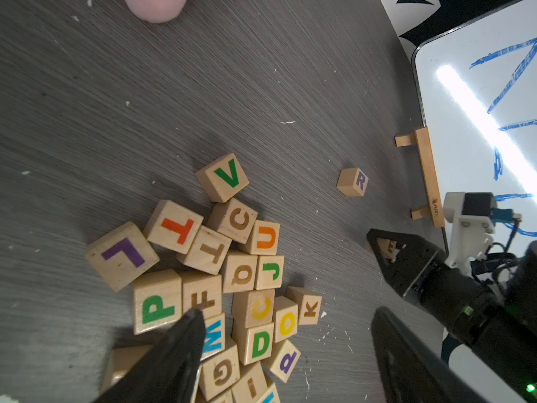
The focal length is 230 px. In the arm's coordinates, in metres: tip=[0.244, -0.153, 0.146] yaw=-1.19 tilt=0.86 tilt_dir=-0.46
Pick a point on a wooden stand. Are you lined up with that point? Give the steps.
Wooden stand: at (420, 137)
Going straight down, the gripper lands at: (192, 271)
Offset right in the picture ≈ 0.398 m
Offset up in the picture ≈ 0.169 m
Picture right, in the arm's axes = (cos(yaw), sin(yaw)) = (cos(-1.19), sin(-1.19)) = (0.372, -0.928)
Picture up, in the arm's axes = (-sin(yaw), cos(yaw)) = (0.928, 0.372)
Move = offset right · picture right + offset up · picture up = 0.398 · (0.372, -0.928) + 0.169 · (0.928, 0.372) = (0.305, -0.306) m
Target = tip + move = (0.244, -0.153) + (0.305, -0.306) = (0.549, -0.459) m
Length of the move = √(0.305² + (-0.306)²) = 0.432 m
Lined up (within 0.02 m)? 0.432 ≥ 0.02, so no
